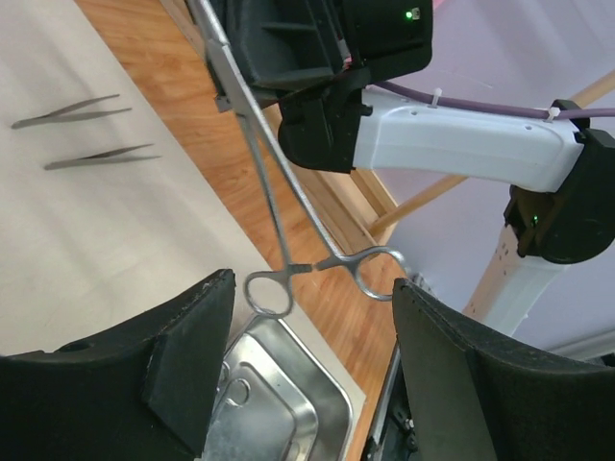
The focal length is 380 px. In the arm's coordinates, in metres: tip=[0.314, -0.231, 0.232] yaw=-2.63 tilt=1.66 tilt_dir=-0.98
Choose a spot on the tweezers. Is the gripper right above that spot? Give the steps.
Tweezers: pixel (54, 117)
Where the gripper would land: (97, 420)
Offset right in the image ≈ -0.150 m
Offset up in the image ≈ 0.230 m
Image right, in the arm's axes = (cos(yaw), sin(yaw)) = (cos(-2.63), sin(-2.63)) = (-0.872, -0.490)
Image up, in the arm's axes = (-sin(yaw), cos(yaw)) = (0.490, -0.872)
Move = offset right × image right + offset up × image up = -0.150 × (-0.872, -0.490) + 0.230 × (0.490, -0.872) = (0.243, -0.127) m
New position = tip + move = (0.314, -0.231) + (0.243, -0.127) = (0.557, -0.358) m
Length of the move = √(0.243² + (-0.127)²) = 0.274 m
Lined up (within 0.02 m)? 0.274 ≥ 0.02, so no
